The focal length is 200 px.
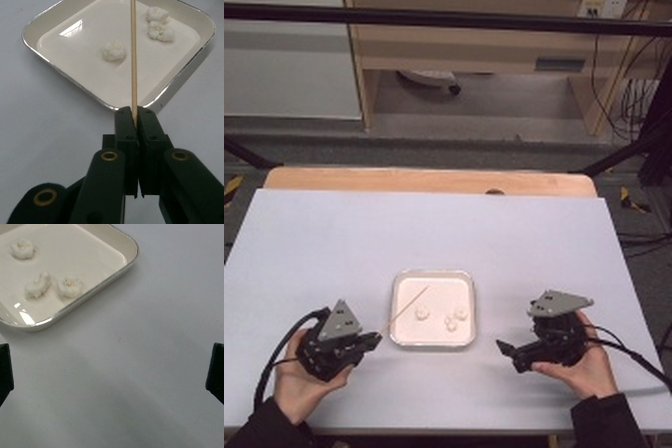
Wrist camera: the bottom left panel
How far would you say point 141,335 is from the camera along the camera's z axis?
0.169 m

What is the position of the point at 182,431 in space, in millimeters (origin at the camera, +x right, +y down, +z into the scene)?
(44, 61, 134)

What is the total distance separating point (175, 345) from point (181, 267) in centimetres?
9.8

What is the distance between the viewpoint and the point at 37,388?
13.6cm

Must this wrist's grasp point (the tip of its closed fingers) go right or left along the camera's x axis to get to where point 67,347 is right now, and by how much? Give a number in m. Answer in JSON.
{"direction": "left", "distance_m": 0.031}

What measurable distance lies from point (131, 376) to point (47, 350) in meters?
0.065

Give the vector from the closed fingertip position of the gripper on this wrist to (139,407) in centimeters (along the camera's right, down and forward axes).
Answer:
(2.2, 4.1, 2.6)

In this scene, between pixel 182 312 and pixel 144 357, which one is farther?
pixel 182 312

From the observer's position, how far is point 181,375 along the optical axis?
6.09 inches

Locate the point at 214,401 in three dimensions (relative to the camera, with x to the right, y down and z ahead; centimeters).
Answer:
(7.0, 4.5, 14.7)

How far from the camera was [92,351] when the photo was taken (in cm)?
15.6

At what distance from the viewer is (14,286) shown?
0.585 feet

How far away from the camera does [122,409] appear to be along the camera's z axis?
0.136 m

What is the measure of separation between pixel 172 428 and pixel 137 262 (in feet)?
0.528

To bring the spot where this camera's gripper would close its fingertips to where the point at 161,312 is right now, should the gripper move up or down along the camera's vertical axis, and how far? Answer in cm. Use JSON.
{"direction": "up", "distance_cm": 2.8}

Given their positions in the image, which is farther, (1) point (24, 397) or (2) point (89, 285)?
(2) point (89, 285)

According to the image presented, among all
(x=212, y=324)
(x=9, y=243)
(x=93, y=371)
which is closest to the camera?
(x=93, y=371)

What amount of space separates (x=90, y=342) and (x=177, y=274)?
0.392 feet

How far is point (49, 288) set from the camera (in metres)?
0.181

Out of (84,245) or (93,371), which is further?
(84,245)

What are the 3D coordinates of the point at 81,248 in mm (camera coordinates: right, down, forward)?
(-33, -95, 217)

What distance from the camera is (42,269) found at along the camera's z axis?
0.194m

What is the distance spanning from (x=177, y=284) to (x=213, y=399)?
0.111m

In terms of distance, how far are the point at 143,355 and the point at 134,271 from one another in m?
0.094

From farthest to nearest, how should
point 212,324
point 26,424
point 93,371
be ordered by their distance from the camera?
point 212,324 > point 93,371 > point 26,424

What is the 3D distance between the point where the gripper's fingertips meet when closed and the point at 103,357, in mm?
44

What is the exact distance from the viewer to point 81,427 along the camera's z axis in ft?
0.415
